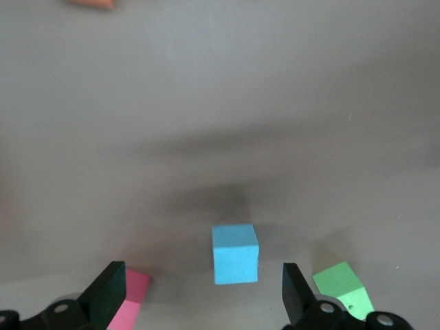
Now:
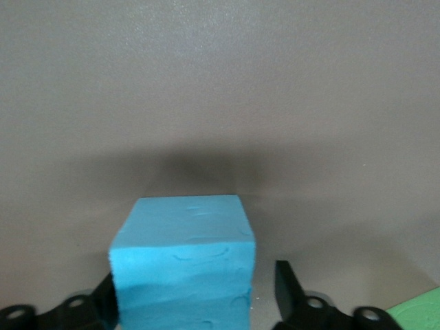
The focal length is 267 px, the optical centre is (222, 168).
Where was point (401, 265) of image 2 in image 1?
[324, 251]
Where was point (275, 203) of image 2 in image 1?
[267, 226]
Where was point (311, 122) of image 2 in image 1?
[280, 195]
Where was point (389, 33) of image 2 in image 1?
[309, 163]
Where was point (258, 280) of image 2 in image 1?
[260, 257]
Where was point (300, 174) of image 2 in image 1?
[276, 215]
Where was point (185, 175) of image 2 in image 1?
[231, 216]
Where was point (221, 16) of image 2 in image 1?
[245, 161]
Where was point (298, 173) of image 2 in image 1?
[276, 214]
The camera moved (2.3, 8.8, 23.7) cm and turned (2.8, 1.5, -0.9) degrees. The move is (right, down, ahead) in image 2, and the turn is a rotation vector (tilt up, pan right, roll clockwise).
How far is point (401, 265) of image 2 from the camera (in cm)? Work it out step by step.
Match in image 1: (324, 251)
Lens distortion: small
Corrected for the turn = (324, 251) rotated by (-2.8, -1.5, 0.9) degrees = (316, 266)
Parallax in x = 316 − 401 = -85 px
Pixels from centre = 316 − 222 = 94 px
Depth = (focal length × move right − pixels from centre × move ahead) / parallax = (267 × 2.3 − 94 × 23.7) / (-85) = (614.1 − 2227.8) / (-85) = -1613.7 / (-85) = 19.0 cm
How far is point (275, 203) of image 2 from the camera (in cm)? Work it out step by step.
Match in image 1: (267, 226)
Lens distortion: small
Corrected for the turn = (267, 226) rotated by (-2.8, -1.5, 0.9) degrees = (259, 240)
Parallax in y = 240 − 203 = 37 px
Pixels from centre = 240 − 168 = 72 px
Depth = (focal length × move down − pixels from centre × move ahead) / parallax = (267 × 8.8 − 72 × 23.7) / 37 = (2349.6 − 1706.4) / 37 = 643.2 / 37 = 17.4 cm
